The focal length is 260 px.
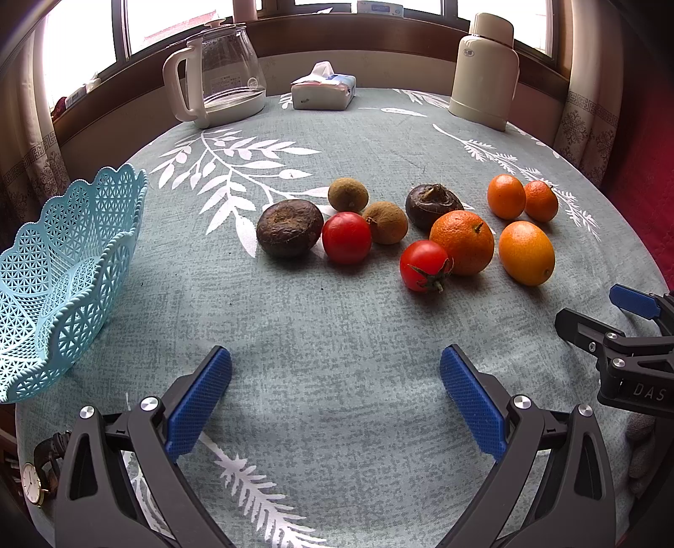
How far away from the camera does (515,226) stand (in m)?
0.134

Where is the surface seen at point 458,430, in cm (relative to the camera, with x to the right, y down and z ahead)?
(5.4, 6.7, 8.9)

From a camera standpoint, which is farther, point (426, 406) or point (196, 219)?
point (196, 219)

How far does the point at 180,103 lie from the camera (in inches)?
11.34

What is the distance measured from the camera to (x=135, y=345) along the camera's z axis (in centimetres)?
11.1

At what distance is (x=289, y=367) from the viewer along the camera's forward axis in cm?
10.9

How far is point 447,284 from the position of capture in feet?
0.450

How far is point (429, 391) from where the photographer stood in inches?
3.96

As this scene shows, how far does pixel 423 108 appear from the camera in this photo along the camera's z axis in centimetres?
38.3

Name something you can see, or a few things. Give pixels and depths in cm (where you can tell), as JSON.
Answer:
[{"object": "cream thermos jug", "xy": [485, 72]}, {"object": "tissue pack", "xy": [323, 91], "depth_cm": 34.2}, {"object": "glass kettle", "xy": [219, 72]}, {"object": "light blue lattice basket", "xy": [63, 270]}, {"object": "wristwatch", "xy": [36, 481]}]

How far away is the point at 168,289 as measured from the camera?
136 mm

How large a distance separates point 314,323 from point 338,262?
41 mm

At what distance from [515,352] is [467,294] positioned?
0.043 meters

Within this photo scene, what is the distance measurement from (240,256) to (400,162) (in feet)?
0.583

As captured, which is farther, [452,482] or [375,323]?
[375,323]

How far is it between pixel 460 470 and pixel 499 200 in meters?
0.187

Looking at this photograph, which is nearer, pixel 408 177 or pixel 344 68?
pixel 408 177

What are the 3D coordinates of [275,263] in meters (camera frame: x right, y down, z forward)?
(-0.035, -0.008, 0.152)
